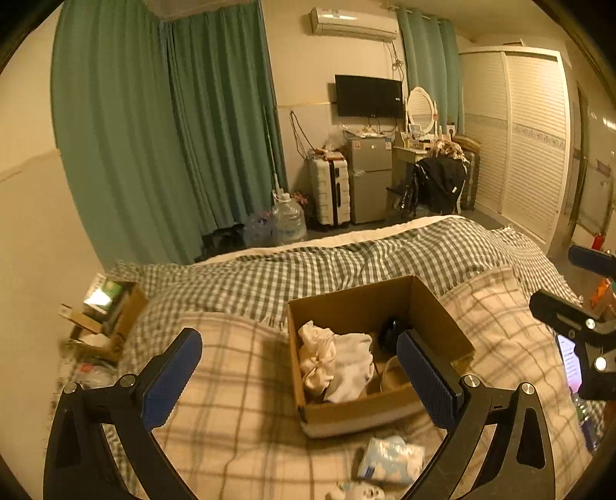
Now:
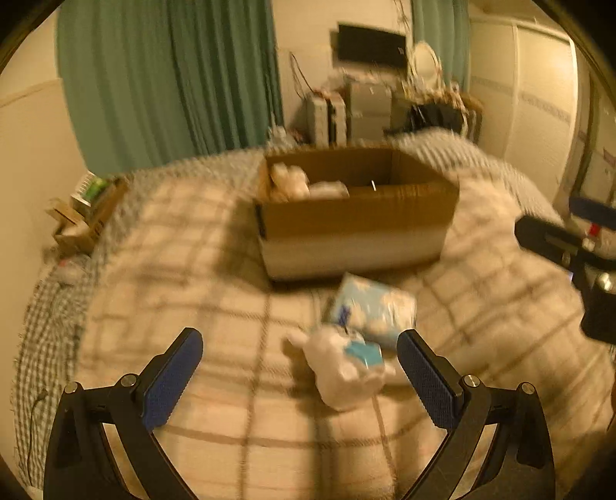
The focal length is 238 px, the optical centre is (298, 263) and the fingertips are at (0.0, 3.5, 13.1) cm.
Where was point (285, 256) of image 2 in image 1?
[322, 429]
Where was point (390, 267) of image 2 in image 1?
[408, 415]
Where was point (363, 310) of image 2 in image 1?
[384, 468]
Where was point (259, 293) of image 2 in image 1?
[302, 456]
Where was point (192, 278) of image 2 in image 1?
[241, 443]
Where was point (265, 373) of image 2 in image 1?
out of view
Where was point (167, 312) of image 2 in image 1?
[229, 484]
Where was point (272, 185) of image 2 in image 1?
[301, 343]
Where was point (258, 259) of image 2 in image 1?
[294, 417]
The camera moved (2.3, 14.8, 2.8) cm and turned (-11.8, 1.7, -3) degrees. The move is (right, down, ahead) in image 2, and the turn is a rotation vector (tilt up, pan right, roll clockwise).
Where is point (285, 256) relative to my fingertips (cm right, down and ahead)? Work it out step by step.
Same point in image 1: (322, 429)
Lens distortion: too large to triangulate
Estimated depth ≈ 22.6 cm
Right of the camera = (x - centre x) · depth / focal length = (285 - 298) · 22.6 / 238 = -1.2 cm
Down from the camera = (y - centre y) · depth / focal length = (256 - 263) · 22.6 / 238 = -0.7 cm
From the fingertips = (right, down, depth) - fingertips = (-1.2, -0.7, 22.6) - (0.0, 3.5, 13.1) = (-1.2, -4.2, 9.5) cm
If I closed now, would that point be between the fingertips? no
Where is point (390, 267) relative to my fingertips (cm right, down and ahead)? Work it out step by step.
Same point in image 1: (408, 415)
Lens distortion: too large to triangulate
Estimated depth ≈ 24.8 cm
Right of the camera ≈ 10.1 cm
Down from the camera ≈ 0.4 cm
From the fingertips = (right, down, depth) - fingertips = (10.1, 0.4, 24.8) - (0.0, 3.5, 13.1) = (10.1, -3.1, 11.7) cm
If I closed now, would that point be between the fingertips? no
